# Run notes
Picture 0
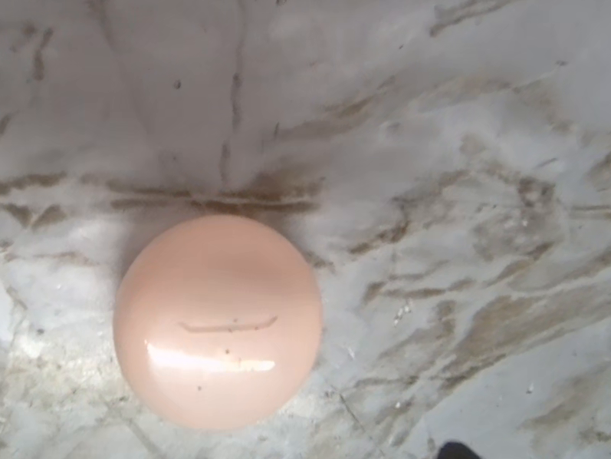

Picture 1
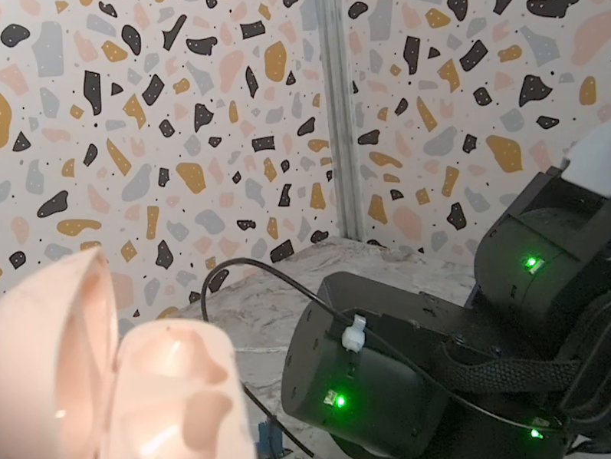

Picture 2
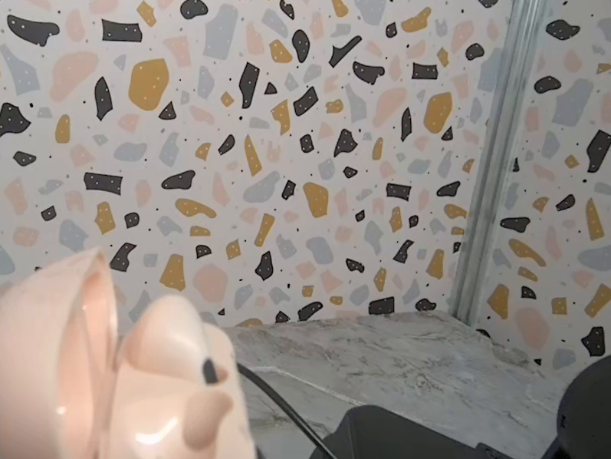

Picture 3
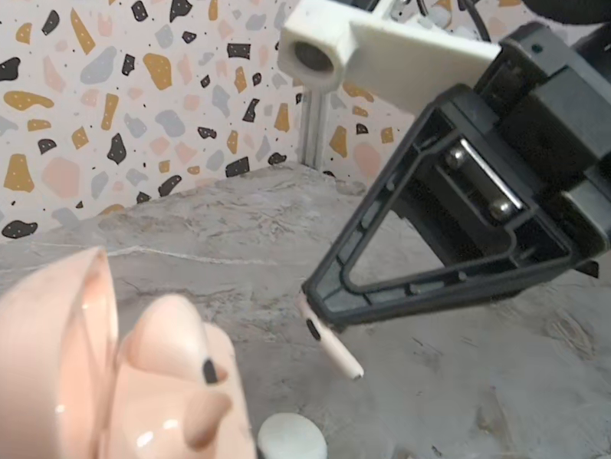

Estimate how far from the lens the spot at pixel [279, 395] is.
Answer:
It's 46.0 centimetres away.
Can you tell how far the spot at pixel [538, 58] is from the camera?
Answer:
About 18.1 centimetres.
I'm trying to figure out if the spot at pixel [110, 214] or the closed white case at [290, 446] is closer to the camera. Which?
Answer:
That's the closed white case at [290, 446].
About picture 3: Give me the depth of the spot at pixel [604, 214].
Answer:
About 17.9 centimetres from the camera.
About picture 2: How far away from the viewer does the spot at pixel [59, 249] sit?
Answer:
Somewhere near 63.4 centimetres.
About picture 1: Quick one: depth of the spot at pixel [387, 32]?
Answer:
93.3 centimetres from the camera.
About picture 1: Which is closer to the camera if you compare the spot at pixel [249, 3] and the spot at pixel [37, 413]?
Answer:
The spot at pixel [37, 413] is in front.
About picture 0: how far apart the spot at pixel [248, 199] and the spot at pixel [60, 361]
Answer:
Roughly 6.2 centimetres.
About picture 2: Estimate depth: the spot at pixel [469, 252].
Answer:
It's about 103.9 centimetres away.
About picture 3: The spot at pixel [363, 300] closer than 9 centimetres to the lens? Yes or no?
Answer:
no
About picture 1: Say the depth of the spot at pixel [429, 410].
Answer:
Its depth is about 26.1 centimetres.
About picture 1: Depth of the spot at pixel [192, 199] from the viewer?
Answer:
Somewhere near 82.6 centimetres.
